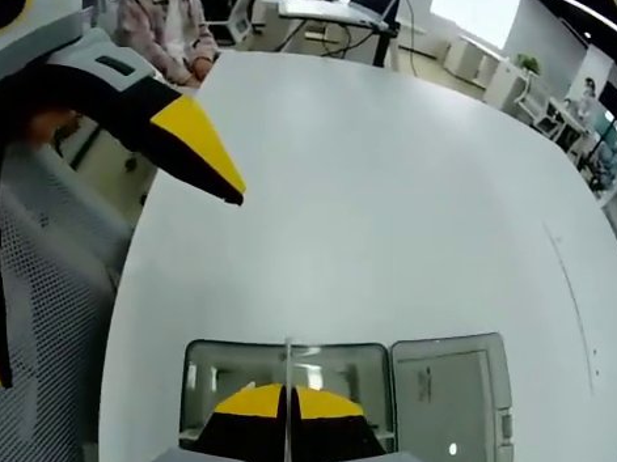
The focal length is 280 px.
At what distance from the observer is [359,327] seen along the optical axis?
200mm

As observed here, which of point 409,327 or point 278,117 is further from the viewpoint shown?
point 278,117

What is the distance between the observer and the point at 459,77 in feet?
11.024

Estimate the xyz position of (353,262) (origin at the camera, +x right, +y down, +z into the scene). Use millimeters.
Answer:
(38, 27, 235)

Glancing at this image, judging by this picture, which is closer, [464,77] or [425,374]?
[425,374]

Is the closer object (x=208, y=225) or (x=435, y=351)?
(x=435, y=351)

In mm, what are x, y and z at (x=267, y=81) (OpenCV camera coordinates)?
(-66, -263, 431)

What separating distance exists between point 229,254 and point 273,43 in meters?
2.616

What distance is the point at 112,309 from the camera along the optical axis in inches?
7.56

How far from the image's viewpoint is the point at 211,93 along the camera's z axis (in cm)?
38.8

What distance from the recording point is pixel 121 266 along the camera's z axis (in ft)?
0.687

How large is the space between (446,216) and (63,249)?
377mm

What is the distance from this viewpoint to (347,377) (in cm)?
16.8

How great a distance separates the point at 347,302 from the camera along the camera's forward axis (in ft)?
0.693

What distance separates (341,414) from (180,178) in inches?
4.27

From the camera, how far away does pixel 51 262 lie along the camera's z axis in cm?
14.3

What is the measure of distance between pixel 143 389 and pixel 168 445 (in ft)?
0.146

